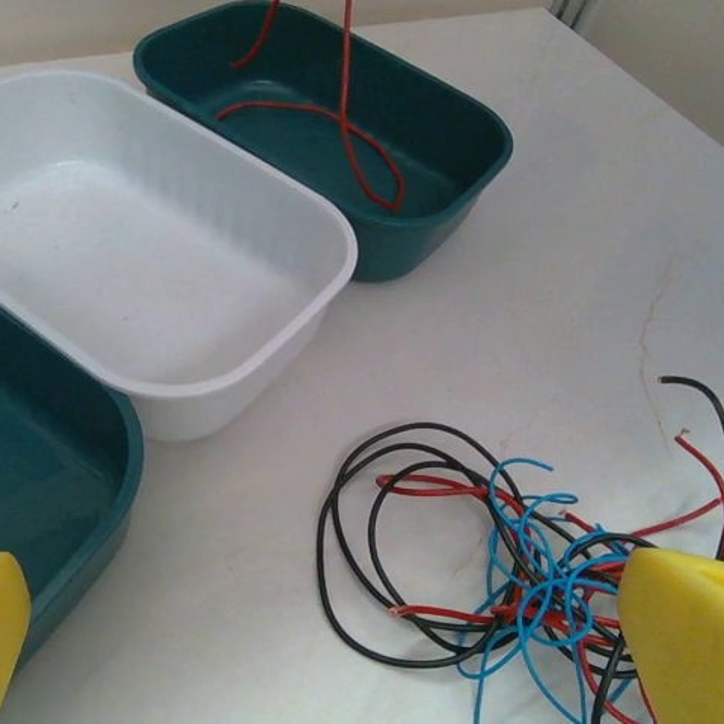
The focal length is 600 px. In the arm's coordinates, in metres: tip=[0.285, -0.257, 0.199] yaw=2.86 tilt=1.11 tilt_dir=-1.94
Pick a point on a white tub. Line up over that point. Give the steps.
White tub: pixel (266, 355)
Going straight down, the gripper lands at: (244, 723)
Gap right in the picture ≈ -0.003 m
Gap up in the picture ≈ 0.131 m
Picture right, in the arm's axes = (cos(yaw), sin(yaw)) = (cos(2.86), sin(2.86)) = (-0.961, 0.278)
Picture up, in the arm's axes = (-sin(yaw), cos(yaw)) = (-0.278, -0.961)
Move = gap right × picture right + gap up × picture up = -0.003 × (-0.961, 0.278) + 0.131 × (-0.278, -0.961) = (-0.034, -0.127) m
Target = tip + move = (0.285, -0.257) + (-0.034, -0.127) = (0.251, -0.384) m
Length of the move = √((-0.034)² + (-0.127)²) = 0.131 m
Lined up already (within 0.02 m)? 0.131 ≥ 0.02, so no
